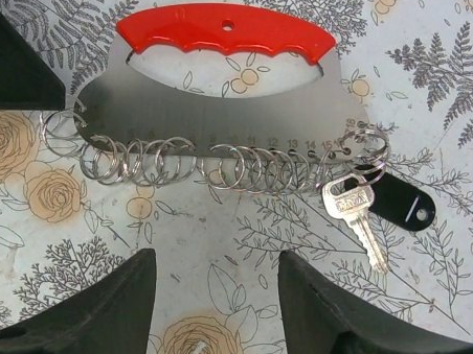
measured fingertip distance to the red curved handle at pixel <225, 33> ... 5.2 inches
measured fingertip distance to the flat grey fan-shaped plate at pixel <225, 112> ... 3.7 inches
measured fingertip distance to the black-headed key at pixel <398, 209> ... 4.3 inches
